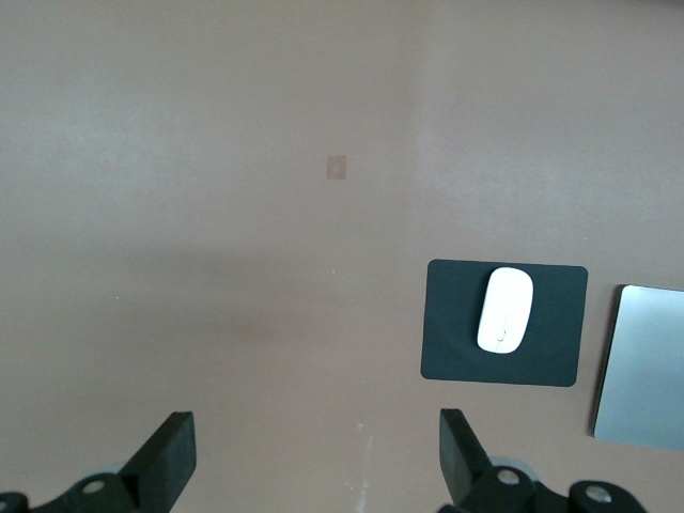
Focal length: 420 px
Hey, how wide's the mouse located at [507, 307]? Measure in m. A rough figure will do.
The span of the mouse located at [507, 307] from edge to edge is 0.06 m.
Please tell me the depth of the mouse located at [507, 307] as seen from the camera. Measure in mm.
Measured from the camera, the mouse located at [507, 307] is 527 mm away.
